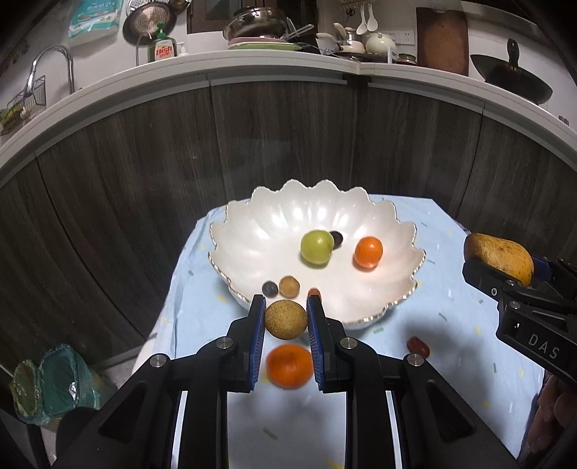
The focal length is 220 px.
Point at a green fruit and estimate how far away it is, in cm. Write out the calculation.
Location: (316, 247)
Opposite edges: (315, 266), (318, 229)
Size in pixels = sqrt((318 - 315)^2 + (266 - 229)^2) = 37 px
Physical size ≈ 5.0 cm
Distance from the camera = focal length * physical size / size in pixels = 220 * 5.0 / 37 = 29.7 cm
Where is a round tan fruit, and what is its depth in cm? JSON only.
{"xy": [286, 319], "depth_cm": 10.0}
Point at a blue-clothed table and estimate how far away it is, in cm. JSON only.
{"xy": [450, 318], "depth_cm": 23.2}
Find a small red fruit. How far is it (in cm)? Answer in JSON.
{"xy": [417, 345], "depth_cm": 20.1}
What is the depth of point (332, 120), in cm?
55.5
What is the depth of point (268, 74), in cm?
39.1
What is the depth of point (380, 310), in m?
0.213
